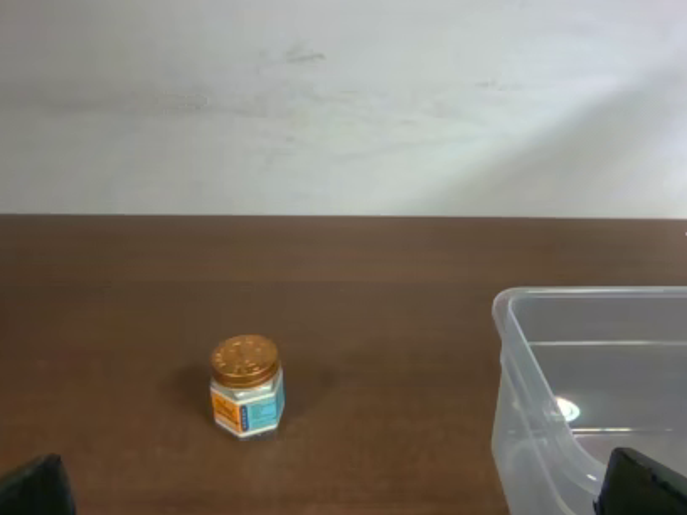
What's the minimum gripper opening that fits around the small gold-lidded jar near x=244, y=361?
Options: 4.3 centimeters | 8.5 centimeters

4.3 centimeters

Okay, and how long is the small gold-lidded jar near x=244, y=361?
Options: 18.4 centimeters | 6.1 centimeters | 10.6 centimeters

6.1 centimeters

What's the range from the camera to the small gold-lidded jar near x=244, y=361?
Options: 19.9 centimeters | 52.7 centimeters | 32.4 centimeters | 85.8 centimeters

32.4 centimeters

